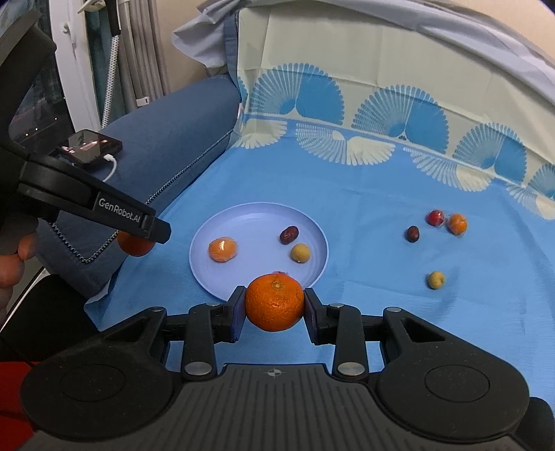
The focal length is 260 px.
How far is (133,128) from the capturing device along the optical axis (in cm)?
40.4

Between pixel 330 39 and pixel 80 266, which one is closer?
pixel 80 266

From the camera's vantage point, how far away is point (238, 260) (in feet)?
1.22

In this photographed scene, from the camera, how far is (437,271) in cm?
32.3

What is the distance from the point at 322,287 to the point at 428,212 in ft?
0.93

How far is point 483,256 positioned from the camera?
1.165 feet

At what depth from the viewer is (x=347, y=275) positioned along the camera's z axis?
35.0cm

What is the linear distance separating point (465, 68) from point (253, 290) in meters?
0.74

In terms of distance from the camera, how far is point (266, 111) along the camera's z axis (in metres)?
0.67

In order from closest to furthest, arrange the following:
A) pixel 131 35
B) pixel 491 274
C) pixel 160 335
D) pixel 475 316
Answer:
pixel 160 335 < pixel 475 316 < pixel 491 274 < pixel 131 35

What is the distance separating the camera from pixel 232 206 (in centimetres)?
46.7

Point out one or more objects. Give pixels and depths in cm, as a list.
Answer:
- red fruit (434, 218): 41.2 cm
- date (413, 233): 38.7 cm
- yellow-green fruit (435, 279): 31.7 cm
- small orange fruit (457, 224): 38.8 cm

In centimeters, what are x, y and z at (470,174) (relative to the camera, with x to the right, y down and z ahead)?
(51.5, -15.4, 53.4)

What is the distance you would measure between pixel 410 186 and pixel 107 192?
0.55 metres

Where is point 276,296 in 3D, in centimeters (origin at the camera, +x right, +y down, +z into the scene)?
(0.0, 3.0, 12.1)

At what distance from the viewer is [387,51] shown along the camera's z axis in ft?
1.61

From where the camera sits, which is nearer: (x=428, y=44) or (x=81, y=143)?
(x=81, y=143)

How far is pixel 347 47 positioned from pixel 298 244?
0.54m
